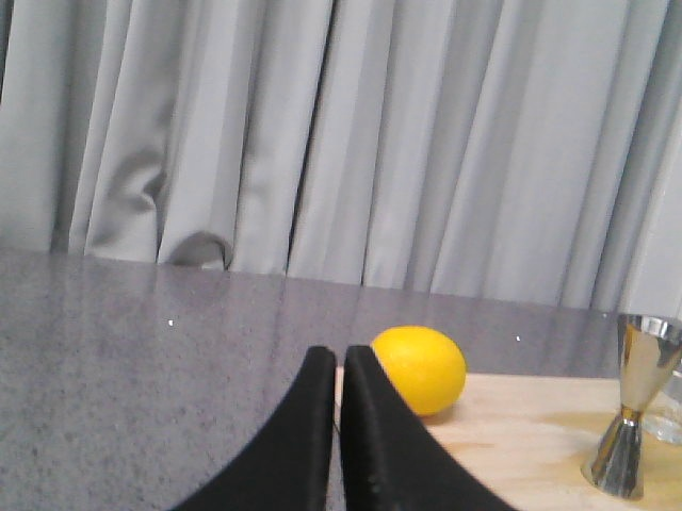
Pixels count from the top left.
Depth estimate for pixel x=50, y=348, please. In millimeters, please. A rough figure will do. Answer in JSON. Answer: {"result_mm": 440}
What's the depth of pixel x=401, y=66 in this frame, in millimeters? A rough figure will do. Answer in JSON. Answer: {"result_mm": 767}
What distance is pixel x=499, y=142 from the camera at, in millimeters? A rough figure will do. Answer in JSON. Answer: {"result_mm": 819}
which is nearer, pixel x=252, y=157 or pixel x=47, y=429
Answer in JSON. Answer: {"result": "pixel x=47, y=429"}
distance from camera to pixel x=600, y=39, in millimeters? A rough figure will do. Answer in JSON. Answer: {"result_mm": 821}
